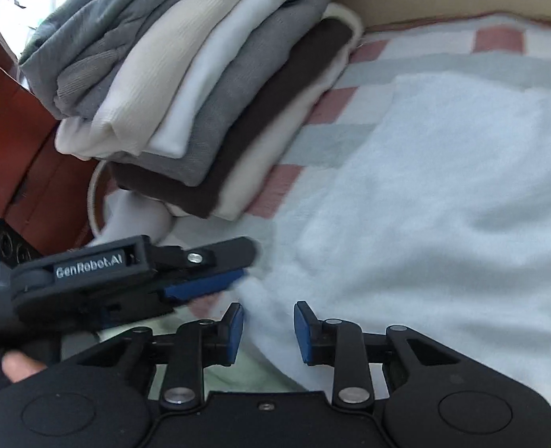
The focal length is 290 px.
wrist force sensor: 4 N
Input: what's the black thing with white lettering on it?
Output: it's a micron clamp, part of the gripper gear.
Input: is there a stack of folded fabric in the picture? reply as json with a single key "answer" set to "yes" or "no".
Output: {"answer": "yes"}
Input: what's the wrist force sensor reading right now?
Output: 4 N
Input: How far does the surface at (171, 133) lie from the point of view of this shot in inches? Round it.
Output: approximately 8 inches
Input: How far into the scene is the pale grey garment at pixel (449, 214), counting from the camera in inches? Round it.
Output: approximately 6 inches
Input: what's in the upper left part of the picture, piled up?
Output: a stack of folded cloths
Input: Give an estimate of the distance between the pale grey garment at pixel (449, 214) and the surface at (267, 109). Answer in inches. Round it.
Output: approximately 8 inches
